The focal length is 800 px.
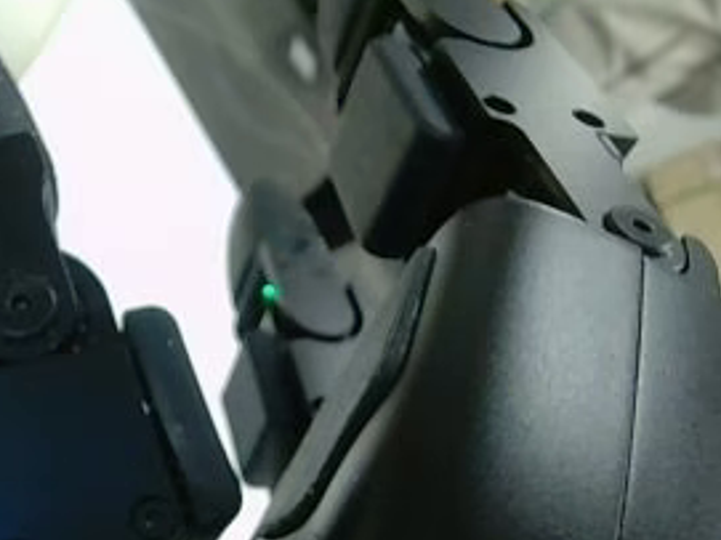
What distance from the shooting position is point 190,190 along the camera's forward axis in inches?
19.51

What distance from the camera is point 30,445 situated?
7.0 centimetres

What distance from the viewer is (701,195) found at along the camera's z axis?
3.159 metres

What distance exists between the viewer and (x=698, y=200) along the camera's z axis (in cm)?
316.2

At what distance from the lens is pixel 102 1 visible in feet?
1.645
